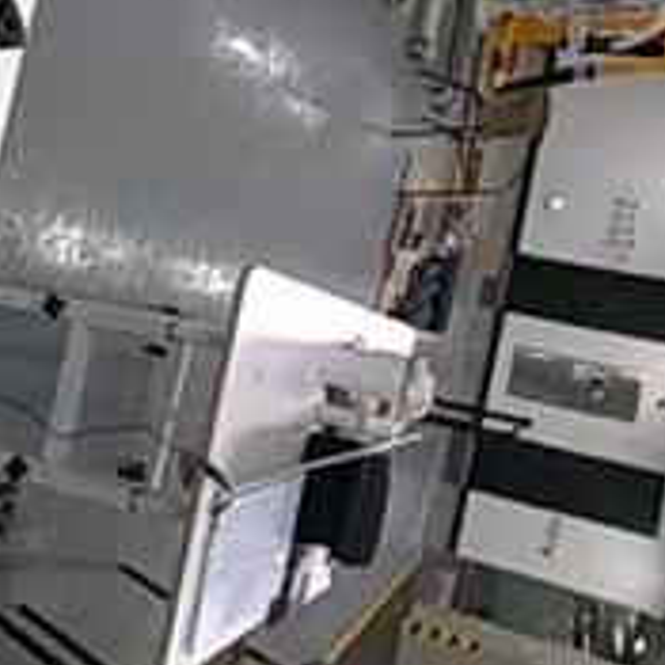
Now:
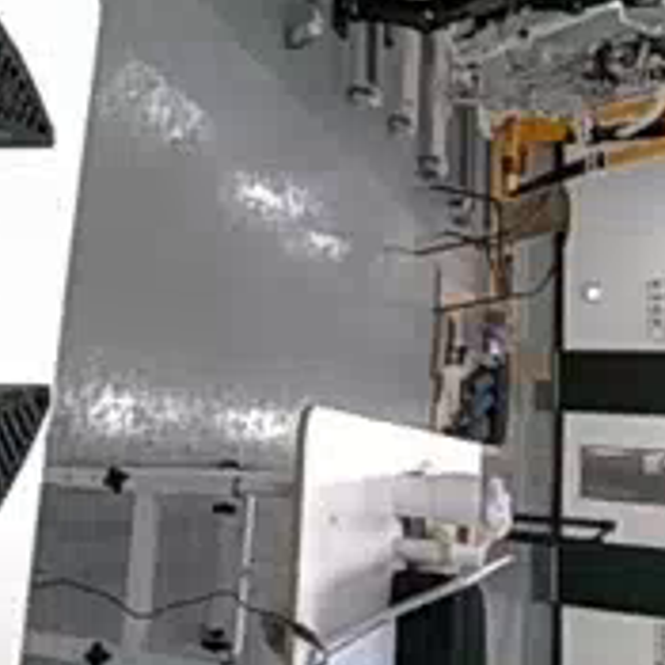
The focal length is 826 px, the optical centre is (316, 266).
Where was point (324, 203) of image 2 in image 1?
[306, 68]
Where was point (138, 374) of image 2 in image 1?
[91, 209]
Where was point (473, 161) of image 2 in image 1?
[462, 50]
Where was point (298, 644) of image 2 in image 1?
[206, 482]
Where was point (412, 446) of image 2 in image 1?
[348, 319]
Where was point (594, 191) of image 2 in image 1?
[577, 102]
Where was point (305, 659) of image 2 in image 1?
[212, 497]
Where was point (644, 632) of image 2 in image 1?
[537, 522]
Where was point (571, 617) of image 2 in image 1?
[475, 500]
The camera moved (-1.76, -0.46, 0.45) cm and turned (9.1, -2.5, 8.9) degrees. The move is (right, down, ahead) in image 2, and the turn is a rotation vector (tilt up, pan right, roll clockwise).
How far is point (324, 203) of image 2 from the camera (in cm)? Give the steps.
Same point in image 1: (306, 68)
Lens distortion: small
Without the rotation = (306, 68) rotated by (-9.1, 2.5, -8.9) degrees = (322, 203)
Parallax in x = 322 - 324 = -2 px, too small to triangulate
Estimated depth ≈ 311.9 cm
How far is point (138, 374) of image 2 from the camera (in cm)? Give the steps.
Same point in image 1: (91, 209)
Lens distortion: small
Without the rotation = (91, 209) rotated by (-9.1, 2.5, -8.9) degrees = (132, 372)
Parallax in x = 132 - 138 = -6 px, too small to triangulate
Estimated depth ≈ 198.8 cm
